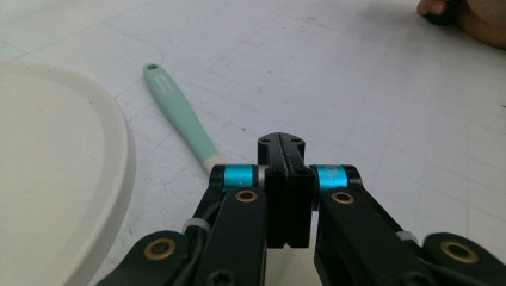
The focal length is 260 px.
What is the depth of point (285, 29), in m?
0.27
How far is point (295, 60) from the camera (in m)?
0.23
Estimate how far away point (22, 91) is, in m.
0.16
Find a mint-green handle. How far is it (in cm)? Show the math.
Position in the image: (174, 105)
Endpoints: (172, 122), (191, 109)
Size in pixels = sqrt((191 - 172)**2 + (122 - 109)**2) = 23 px
Actual size ~ 1.4 cm
Distance = focal length * actual size / size in pixels = 260 * 1.4 / 23 = 15.8 cm
